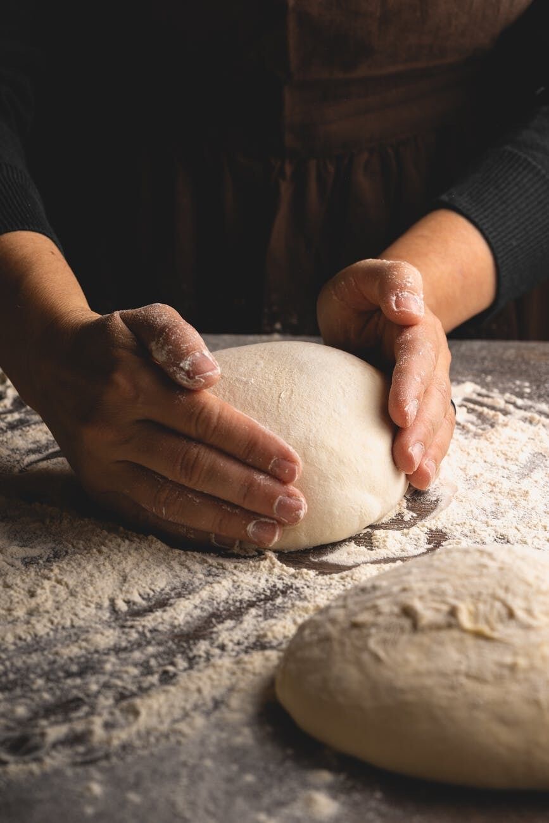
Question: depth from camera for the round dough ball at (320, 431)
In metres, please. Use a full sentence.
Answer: The round dough ball at (320, 431) sits 0.626 metres from the camera.

